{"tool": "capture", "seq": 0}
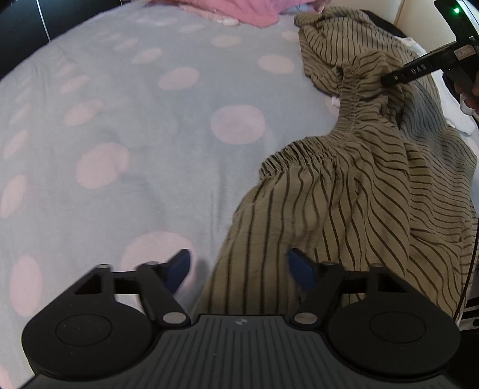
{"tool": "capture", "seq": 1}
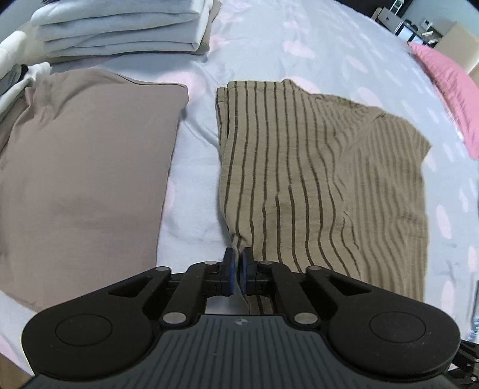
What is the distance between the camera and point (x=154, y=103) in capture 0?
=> 30.5 cm
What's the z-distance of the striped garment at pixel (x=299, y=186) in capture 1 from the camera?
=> 20.1 cm
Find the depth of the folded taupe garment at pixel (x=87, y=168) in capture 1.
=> 17.2 cm
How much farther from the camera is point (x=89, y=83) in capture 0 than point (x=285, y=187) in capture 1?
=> 15.2 cm
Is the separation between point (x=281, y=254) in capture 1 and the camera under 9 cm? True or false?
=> false
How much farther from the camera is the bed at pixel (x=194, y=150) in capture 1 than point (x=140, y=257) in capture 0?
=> 3.0 cm
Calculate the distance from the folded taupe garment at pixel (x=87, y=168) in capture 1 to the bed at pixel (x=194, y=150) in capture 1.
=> 11.0 cm
